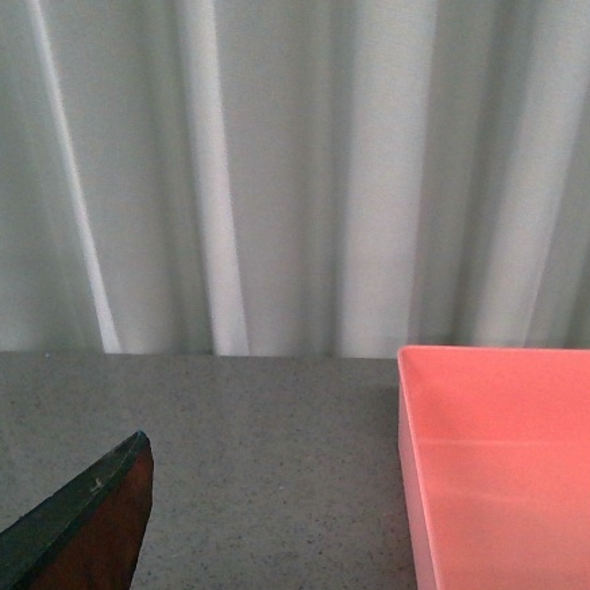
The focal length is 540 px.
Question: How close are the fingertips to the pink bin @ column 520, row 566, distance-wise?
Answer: 37.6cm

